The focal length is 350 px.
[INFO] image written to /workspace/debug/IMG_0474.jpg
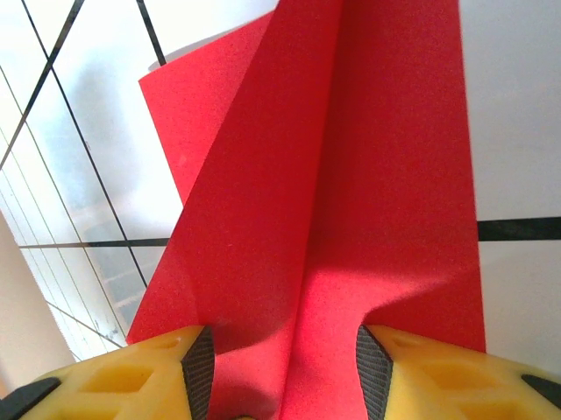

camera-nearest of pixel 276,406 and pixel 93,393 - pixel 93,393
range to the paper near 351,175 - 75 millimeters
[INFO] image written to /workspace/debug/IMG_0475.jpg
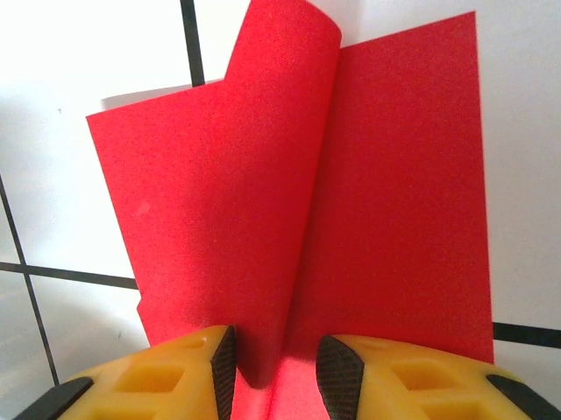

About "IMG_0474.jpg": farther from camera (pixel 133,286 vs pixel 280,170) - pixel 133,286
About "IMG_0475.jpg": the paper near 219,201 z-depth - 78 millimeters
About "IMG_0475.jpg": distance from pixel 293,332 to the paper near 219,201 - 36 millimeters
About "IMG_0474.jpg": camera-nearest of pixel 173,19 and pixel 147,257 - pixel 173,19
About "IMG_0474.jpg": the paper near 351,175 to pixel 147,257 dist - 138 millimeters
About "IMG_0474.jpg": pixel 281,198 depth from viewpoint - 83 millimeters
